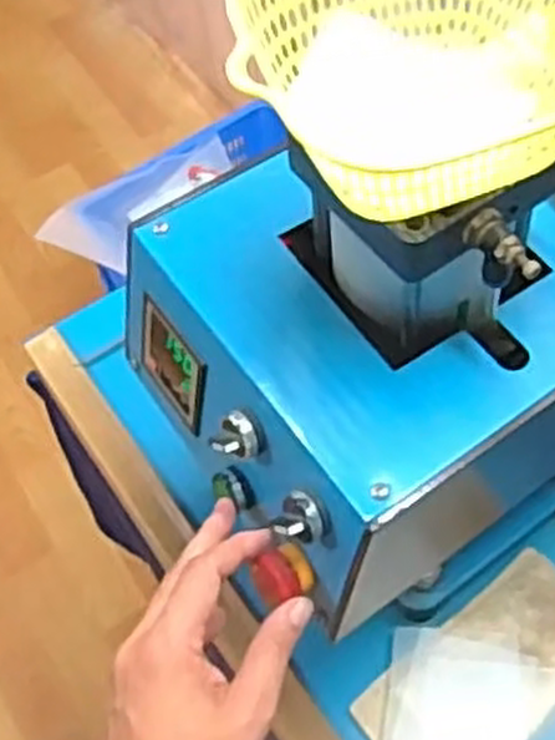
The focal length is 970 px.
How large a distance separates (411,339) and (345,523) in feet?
0.374

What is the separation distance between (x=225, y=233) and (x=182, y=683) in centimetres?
25.4

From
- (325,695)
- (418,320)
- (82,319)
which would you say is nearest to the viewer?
(418,320)

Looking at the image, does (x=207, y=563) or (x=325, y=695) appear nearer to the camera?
(x=207, y=563)

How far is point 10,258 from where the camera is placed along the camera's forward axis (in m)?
2.034

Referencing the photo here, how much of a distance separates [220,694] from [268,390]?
155 millimetres

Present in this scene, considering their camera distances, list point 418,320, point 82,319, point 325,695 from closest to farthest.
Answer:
point 418,320
point 325,695
point 82,319

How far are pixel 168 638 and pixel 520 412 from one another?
0.213 metres

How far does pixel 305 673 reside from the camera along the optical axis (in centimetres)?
70.5

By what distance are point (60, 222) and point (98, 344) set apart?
2.434ft

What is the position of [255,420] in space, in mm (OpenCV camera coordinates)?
(-11, 27, 552)

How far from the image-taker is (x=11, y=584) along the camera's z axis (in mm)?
1694

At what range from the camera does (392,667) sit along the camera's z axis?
70.4 centimetres

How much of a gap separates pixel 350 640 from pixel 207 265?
301 millimetres

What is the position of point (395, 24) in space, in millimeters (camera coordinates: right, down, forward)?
(64, -191, 519)

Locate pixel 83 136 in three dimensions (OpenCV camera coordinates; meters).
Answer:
(-0.439, -0.534, 2.235)

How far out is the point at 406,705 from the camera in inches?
26.92

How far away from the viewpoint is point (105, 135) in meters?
2.235

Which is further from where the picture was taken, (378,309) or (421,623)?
(421,623)

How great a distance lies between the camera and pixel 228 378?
56.4 cm

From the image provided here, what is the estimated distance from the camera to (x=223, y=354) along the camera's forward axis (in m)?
0.558

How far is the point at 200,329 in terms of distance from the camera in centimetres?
57.4
